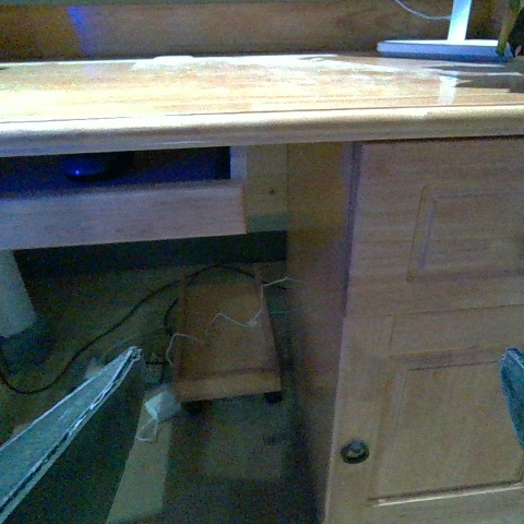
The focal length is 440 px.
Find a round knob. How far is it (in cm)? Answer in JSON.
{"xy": [353, 452], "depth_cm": 61.5}
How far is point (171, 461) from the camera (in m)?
0.978
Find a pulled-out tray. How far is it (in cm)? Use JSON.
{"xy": [98, 213], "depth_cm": 37.2}
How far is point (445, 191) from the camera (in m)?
0.406
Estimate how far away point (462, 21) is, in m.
0.713
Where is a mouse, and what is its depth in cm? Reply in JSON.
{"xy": [93, 167], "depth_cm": 36.9}
